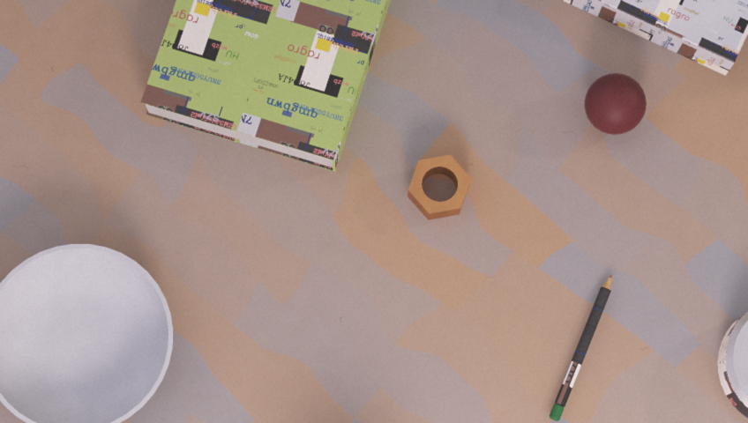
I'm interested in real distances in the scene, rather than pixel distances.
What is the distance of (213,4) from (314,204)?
15.6 cm

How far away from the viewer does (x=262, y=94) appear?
1168mm

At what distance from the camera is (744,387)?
3.682ft

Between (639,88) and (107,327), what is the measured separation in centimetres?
40.1

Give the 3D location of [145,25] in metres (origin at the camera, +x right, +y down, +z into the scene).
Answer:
(-0.163, -0.133, 1.211)

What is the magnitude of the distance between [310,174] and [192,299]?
119mm

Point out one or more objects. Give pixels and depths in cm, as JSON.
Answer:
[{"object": "pen", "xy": [580, 351], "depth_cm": 115.4}, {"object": "nut", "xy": [443, 168], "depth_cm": 117.3}]

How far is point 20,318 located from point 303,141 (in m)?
0.227

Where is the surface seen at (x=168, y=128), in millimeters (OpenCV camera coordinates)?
(-145, -59, 1194)

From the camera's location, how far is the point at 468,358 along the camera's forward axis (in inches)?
45.68

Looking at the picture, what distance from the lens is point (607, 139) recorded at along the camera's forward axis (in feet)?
3.921

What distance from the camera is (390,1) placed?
1.216 m

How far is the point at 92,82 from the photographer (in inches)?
47.28

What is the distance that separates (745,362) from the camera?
112.6 centimetres

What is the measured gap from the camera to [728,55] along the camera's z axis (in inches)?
46.35
